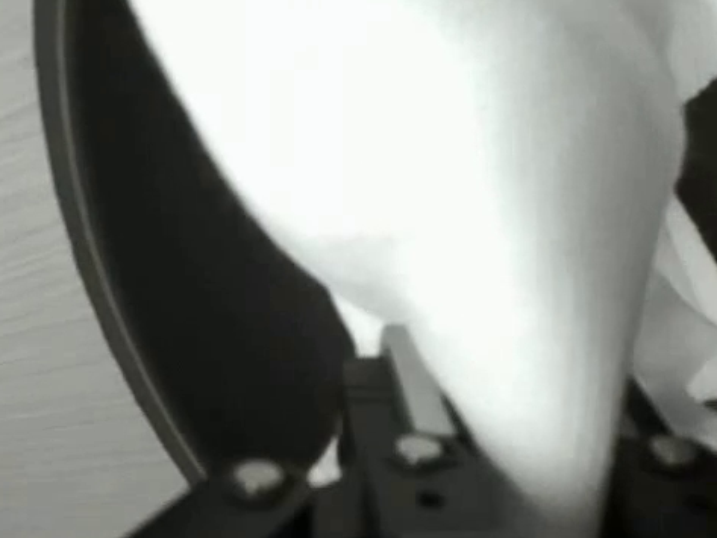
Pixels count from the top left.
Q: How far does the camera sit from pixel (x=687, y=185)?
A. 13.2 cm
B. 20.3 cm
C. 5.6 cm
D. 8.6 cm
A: B
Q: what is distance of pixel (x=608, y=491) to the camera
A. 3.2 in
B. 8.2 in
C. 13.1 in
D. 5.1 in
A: D
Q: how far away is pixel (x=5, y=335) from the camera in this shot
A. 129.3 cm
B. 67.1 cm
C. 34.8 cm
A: C
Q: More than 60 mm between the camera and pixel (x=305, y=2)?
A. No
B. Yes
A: B
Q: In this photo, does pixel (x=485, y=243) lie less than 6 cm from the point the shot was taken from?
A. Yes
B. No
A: B
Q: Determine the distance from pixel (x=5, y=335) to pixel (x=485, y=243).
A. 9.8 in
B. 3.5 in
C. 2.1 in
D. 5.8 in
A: A
